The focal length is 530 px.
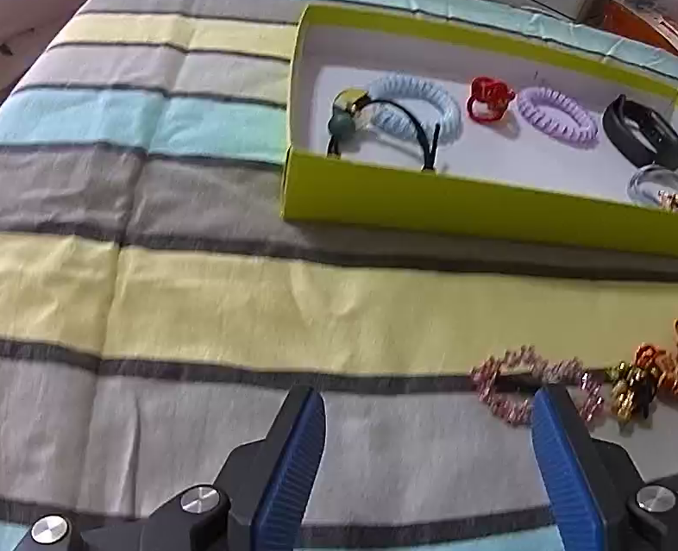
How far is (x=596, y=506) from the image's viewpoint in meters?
0.072

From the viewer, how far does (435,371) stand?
18.1 cm

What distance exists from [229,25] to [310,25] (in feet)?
0.211

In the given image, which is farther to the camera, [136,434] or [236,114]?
[236,114]

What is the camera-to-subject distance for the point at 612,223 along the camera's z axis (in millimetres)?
217

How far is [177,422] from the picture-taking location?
15.4 centimetres

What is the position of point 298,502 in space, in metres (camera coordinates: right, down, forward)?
(-0.009, 0.044, 0.098)

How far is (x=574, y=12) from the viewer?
113.7cm

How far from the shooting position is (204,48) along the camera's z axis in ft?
0.957

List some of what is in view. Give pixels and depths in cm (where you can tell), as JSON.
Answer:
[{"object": "striped cloth", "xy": [137, 278], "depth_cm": 18.2}, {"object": "lime-green tray", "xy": [508, 209], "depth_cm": 20.9}, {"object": "pink bead bracelet", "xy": [530, 381]}]

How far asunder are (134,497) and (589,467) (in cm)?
12.1

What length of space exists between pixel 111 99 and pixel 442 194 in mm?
173

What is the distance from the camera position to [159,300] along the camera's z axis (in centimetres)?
17.8

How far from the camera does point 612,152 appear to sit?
0.293m

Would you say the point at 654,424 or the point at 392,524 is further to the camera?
the point at 654,424

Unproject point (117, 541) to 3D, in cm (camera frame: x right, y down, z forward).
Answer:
(-3.9, 4.4, 7.7)

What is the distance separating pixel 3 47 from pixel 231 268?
0.558m

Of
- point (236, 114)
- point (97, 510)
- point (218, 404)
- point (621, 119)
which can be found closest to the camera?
point (97, 510)
